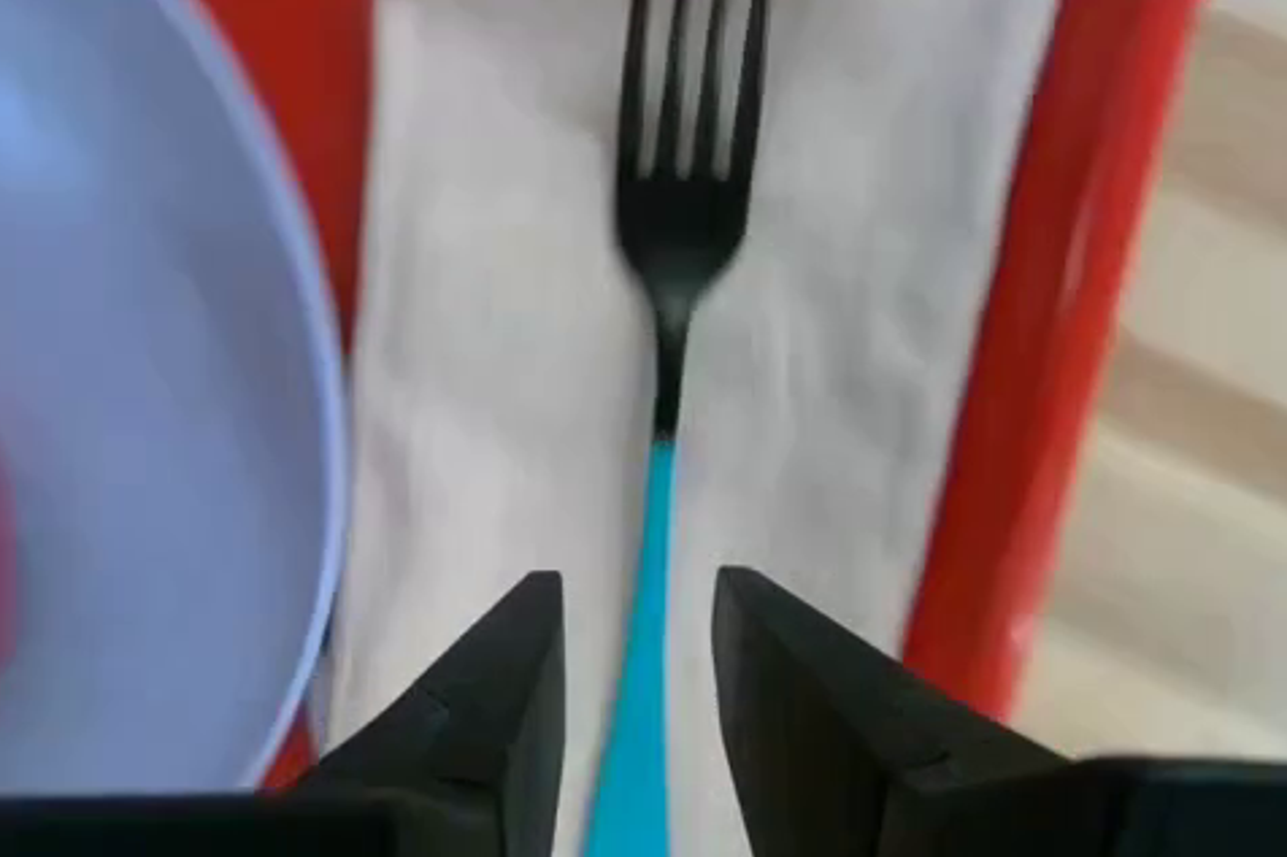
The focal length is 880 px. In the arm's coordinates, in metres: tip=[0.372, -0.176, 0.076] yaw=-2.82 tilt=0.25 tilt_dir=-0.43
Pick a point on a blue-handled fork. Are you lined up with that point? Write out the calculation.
Blue-handled fork: at (650, 577)
Where the gripper would land: (674, 478)
Offset right in the picture ≈ -0.004 m
Offset up in the picture ≈ -0.021 m
Picture right, in the arm's axes = (cos(yaw), sin(yaw)) = (cos(-2.82), sin(-2.82)) = (-0.949, -0.316)
Picture up, in the arm's axes = (-sin(yaw), cos(yaw)) = (0.316, -0.949)
Move = offset right × picture right + offset up × picture up = -0.004 × (-0.949, -0.316) + (-0.021) × (0.316, -0.949) = (-0.003, 0.021) m
Target = tip + move = (0.372, -0.176) + (-0.003, 0.021) = (0.369, -0.155) m
Length of the move = √((-0.003)² + 0.021²) = 0.021 m
Lined up (within 0.02 m)? 0.021 ≥ 0.02, so no
